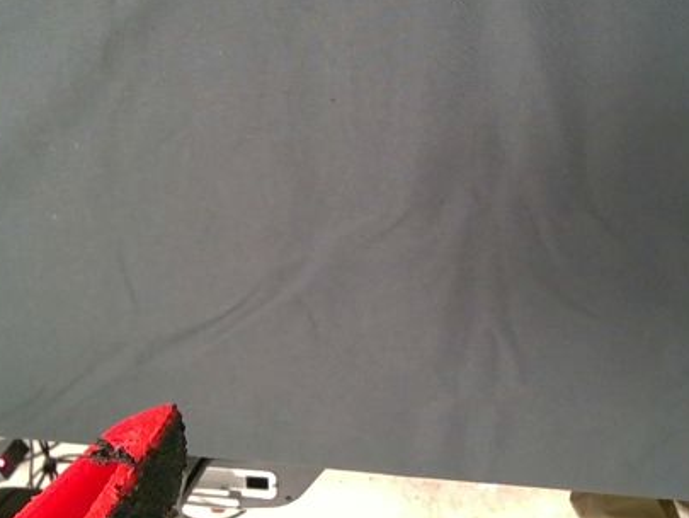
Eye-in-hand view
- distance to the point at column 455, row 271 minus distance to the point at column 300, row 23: 3.8 centimetres
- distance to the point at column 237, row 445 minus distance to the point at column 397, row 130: 7.9 centimetres
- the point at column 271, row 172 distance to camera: 26.2 centimetres
